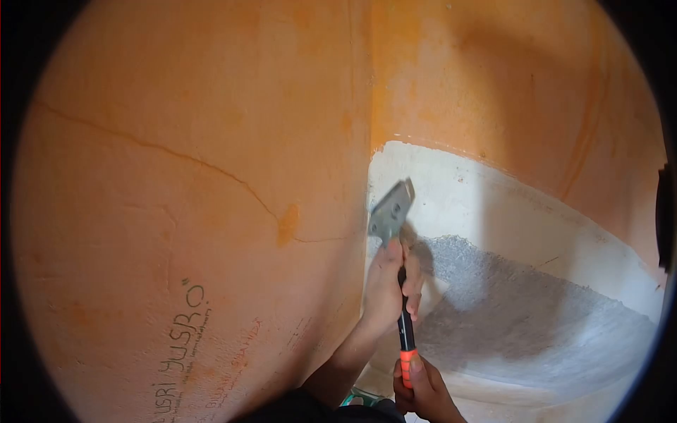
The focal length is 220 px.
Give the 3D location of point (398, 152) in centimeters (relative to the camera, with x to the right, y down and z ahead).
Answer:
(6.5, -7.6, 23.7)

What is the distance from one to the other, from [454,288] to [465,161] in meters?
0.250

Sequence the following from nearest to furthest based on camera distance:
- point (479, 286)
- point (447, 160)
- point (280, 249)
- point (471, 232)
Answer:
point (280, 249)
point (447, 160)
point (471, 232)
point (479, 286)

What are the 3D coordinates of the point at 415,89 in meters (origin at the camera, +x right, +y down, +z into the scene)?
(0.071, -0.125, 0.176)

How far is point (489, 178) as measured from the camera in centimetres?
19.4

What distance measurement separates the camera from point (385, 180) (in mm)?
274

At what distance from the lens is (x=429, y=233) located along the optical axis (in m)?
0.296

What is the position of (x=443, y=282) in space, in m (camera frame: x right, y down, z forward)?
(0.184, 0.116, 0.352)

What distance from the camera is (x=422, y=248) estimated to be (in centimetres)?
32.2

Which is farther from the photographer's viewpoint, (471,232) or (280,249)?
(471,232)

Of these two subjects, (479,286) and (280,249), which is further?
(479,286)

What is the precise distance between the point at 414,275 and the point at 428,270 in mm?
110

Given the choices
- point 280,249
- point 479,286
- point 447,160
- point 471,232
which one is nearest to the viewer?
point 280,249

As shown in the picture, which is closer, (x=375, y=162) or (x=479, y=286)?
(x=375, y=162)

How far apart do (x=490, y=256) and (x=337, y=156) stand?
0.841ft

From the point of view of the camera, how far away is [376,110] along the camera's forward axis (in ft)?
0.692

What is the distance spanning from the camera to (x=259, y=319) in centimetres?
16.1

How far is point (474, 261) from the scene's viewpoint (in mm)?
281

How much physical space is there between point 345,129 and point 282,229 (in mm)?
103

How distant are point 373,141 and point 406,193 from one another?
72 millimetres

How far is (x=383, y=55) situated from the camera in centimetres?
16.5

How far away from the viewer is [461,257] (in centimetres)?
29.1

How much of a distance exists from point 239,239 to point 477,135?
223 mm
